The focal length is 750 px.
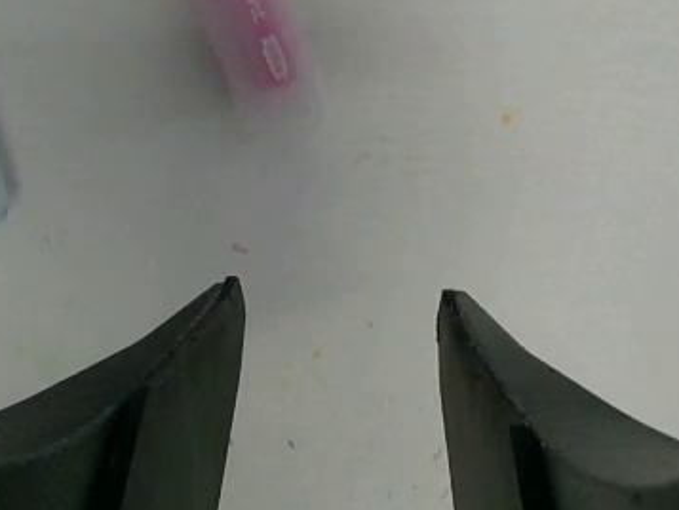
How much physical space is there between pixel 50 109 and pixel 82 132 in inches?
0.39

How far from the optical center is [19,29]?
0.585 ft

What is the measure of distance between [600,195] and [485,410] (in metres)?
0.238

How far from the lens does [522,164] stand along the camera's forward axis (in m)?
0.278

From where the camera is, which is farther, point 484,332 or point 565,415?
point 484,332

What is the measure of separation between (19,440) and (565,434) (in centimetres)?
5.5

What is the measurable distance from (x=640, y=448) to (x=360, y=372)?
8.33 inches

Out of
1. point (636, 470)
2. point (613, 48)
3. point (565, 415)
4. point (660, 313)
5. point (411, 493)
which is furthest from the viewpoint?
point (660, 313)

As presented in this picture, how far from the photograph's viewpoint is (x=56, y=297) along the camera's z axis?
213mm

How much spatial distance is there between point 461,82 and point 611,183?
0.326 feet

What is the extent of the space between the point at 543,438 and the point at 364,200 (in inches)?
6.97

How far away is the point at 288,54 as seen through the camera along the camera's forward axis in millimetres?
209

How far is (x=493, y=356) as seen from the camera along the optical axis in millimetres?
106

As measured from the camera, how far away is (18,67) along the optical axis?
0.182 m

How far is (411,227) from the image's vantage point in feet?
0.868

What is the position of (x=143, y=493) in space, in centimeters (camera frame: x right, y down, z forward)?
(-2.3, 2.8, 8.9)

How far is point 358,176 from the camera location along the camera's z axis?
0.244 m

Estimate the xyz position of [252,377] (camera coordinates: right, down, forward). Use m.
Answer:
(-0.030, 0.042, 0.259)

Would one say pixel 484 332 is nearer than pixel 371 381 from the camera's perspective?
Yes

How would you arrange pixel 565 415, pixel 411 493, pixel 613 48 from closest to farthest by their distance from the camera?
pixel 565 415
pixel 613 48
pixel 411 493

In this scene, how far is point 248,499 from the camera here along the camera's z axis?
283mm

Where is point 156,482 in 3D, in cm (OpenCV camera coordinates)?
(-2.2, 2.8, 9.4)

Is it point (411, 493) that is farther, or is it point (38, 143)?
point (411, 493)
